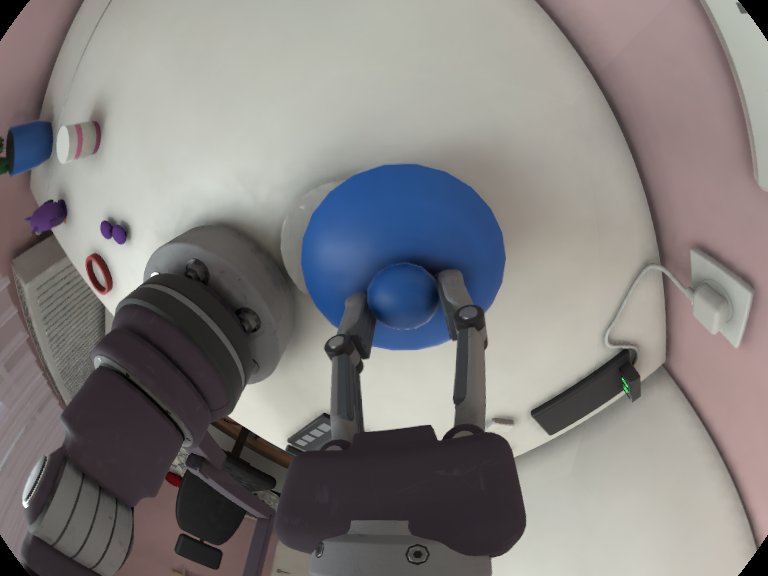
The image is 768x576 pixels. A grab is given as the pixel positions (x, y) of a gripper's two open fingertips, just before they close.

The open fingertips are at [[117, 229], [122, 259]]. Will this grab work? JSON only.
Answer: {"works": false, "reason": "finger_hits_object"}

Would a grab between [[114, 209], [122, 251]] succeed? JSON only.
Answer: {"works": true}

